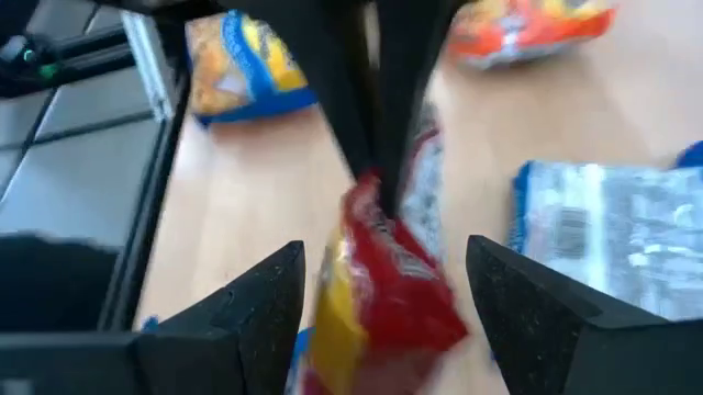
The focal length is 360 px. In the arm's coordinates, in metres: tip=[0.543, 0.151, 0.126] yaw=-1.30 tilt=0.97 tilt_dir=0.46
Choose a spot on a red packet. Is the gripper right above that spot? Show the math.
Red packet: pixel (378, 286)
Where the gripper would land: (385, 257)
Gap right in the image ≈ 0.000 m
Gap up in the image ≈ -0.015 m
Image right, in the arm's axes = (cos(yaw), sin(yaw)) = (cos(-1.30), sin(-1.30)) = (0.267, -0.964)
Image up, in the arm's axes = (-sin(yaw), cos(yaw)) = (0.964, 0.267)
Move = gap right * image right + gap up * image up = 0.000 * (0.267, -0.964) + (-0.015) * (0.964, 0.267) = (-0.014, -0.004) m
Goal = tip + move = (0.543, 0.151) + (-0.014, -0.004) = (0.529, 0.147) m
Distance to move = sqrt((-0.014)^2 + (-0.004)^2) = 0.015 m
Lined up (within 0.02 m)? 0.015 < 0.02, so yes
